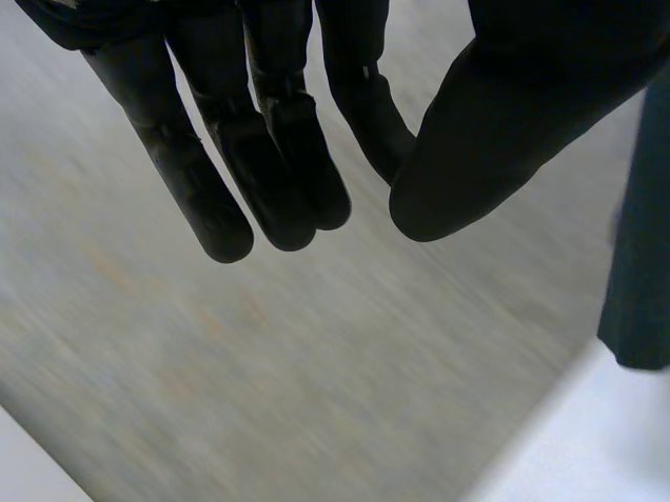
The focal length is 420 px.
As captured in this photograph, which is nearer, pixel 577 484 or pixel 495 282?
pixel 577 484

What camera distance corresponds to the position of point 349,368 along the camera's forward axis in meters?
0.60

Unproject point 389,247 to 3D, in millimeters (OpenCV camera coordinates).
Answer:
(81, -5, 617)

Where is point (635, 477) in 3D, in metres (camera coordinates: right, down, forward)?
(0.295, 0.222, 0.398)

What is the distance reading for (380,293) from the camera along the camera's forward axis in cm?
61.0

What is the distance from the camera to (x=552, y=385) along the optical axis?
0.61 metres

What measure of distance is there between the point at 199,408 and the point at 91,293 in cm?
23.4

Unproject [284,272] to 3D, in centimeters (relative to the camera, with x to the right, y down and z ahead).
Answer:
(-7.3, 3.1, 60.8)

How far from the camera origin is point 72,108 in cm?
61.5

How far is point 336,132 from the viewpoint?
63.3cm

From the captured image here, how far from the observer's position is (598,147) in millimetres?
645

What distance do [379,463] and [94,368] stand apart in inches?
17.19

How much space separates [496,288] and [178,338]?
47.6cm

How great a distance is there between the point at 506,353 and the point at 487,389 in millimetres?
61

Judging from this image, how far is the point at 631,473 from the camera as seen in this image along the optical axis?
0.41 m

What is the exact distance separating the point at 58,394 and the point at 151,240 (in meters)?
0.26

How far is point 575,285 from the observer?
2.039ft

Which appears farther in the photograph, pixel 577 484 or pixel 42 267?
pixel 42 267

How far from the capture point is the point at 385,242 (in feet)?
2.03

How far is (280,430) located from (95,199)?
0.43 metres
